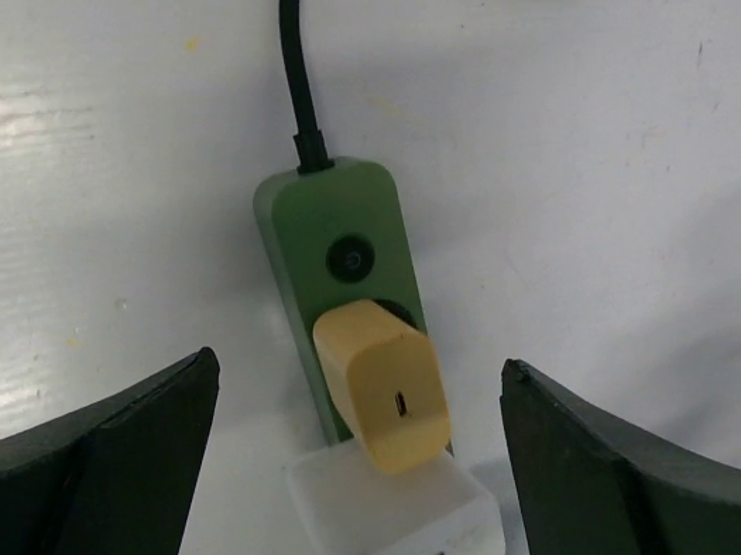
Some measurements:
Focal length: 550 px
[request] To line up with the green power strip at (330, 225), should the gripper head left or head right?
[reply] left
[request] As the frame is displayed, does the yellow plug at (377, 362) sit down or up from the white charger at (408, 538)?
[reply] up
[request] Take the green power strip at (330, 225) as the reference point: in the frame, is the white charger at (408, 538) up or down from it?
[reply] down
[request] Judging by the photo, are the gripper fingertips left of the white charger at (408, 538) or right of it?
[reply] left
